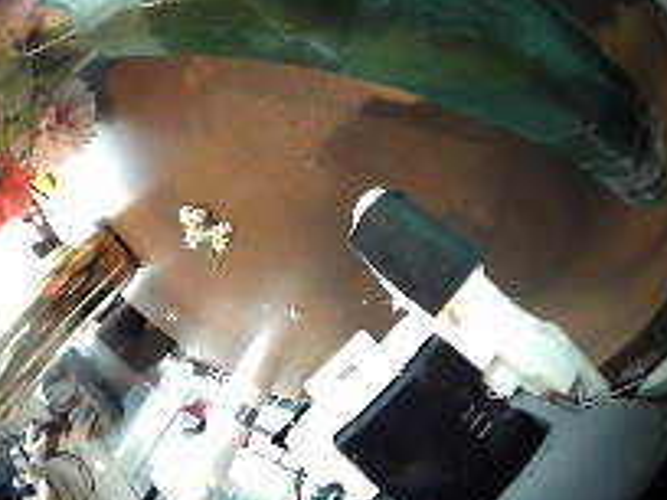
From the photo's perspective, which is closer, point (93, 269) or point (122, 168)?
point (122, 168)

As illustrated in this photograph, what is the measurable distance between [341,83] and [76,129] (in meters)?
0.157

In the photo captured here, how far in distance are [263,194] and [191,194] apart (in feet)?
0.187

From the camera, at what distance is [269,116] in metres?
0.091

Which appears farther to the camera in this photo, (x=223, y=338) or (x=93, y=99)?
(x=223, y=338)

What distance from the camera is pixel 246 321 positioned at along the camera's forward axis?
244 mm

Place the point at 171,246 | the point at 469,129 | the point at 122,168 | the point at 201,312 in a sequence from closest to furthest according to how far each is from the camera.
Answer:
the point at 469,129, the point at 122,168, the point at 171,246, the point at 201,312

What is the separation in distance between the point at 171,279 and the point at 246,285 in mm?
125

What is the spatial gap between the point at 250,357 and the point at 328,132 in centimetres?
33.9

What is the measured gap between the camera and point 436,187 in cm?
9.6

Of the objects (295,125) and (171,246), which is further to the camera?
(171,246)

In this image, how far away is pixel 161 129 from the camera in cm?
10.7

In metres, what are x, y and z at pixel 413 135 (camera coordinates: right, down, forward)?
(0.031, -0.041, 0.085)

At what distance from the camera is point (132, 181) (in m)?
0.147

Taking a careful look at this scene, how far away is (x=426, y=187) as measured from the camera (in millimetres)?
98

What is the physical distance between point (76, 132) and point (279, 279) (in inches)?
6.63

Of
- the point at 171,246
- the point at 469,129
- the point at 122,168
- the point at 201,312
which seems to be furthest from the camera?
the point at 201,312

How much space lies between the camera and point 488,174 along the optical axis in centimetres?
8.6

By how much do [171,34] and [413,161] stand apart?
0.295 ft

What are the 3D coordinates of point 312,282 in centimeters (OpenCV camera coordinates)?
(-1.3, 2.1, 16.2)

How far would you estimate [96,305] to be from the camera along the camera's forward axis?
8.05 inches

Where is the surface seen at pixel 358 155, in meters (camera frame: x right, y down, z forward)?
(0.011, -0.037, 0.095)

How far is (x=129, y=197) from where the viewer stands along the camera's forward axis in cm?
16.4
